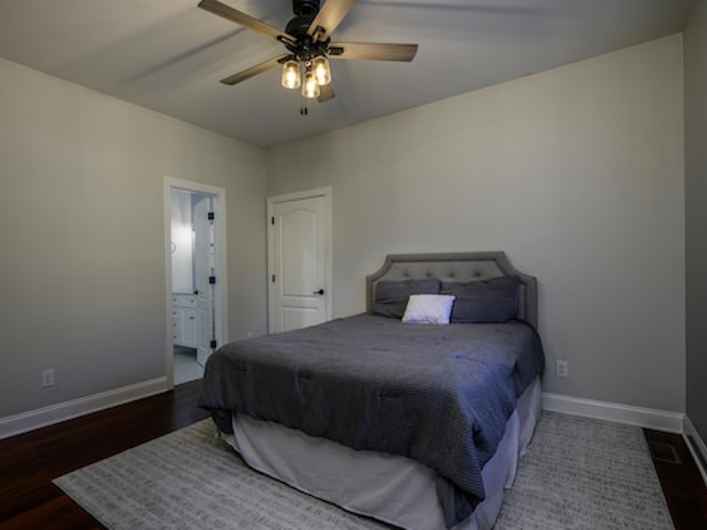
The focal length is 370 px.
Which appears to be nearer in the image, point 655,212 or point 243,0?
point 243,0

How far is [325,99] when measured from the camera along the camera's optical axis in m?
2.44

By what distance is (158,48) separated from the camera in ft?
7.91

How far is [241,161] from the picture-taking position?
4305 mm

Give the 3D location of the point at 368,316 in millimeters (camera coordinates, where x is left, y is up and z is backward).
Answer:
(-106, -470, -3399)

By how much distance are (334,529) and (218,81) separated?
3112mm

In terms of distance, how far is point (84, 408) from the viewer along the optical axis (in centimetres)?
275

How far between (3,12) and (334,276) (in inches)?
129

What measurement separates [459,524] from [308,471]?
741 mm

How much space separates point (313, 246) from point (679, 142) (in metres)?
3.13

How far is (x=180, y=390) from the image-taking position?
11.3 feet

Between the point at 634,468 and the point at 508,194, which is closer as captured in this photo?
the point at 634,468

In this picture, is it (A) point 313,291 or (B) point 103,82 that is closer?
(B) point 103,82

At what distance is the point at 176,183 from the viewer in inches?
140

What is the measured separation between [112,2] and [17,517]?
2.72m

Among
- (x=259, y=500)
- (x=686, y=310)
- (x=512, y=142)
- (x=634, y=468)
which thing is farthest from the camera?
(x=512, y=142)

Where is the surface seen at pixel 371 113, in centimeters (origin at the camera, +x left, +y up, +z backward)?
(-14, 151, -376)

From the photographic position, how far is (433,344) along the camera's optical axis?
2180mm

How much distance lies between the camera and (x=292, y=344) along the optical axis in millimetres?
2153

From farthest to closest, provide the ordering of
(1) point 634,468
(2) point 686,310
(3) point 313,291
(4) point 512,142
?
(3) point 313,291 > (4) point 512,142 > (2) point 686,310 > (1) point 634,468

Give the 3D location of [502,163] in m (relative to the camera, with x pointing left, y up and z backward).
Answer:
(-1.22, 0.86, -3.31)

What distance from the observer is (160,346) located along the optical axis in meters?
3.37

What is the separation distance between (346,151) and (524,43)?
188 centimetres
